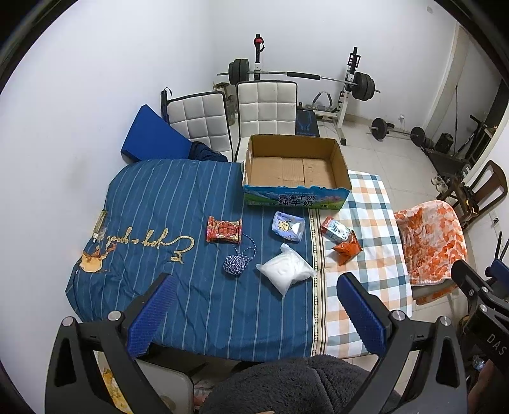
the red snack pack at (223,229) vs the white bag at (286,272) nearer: white bag
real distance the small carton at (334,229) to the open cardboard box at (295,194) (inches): 5.9
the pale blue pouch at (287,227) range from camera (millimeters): 527
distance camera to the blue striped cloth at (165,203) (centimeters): 57.9
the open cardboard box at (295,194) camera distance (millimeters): 530
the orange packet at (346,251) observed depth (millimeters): 483
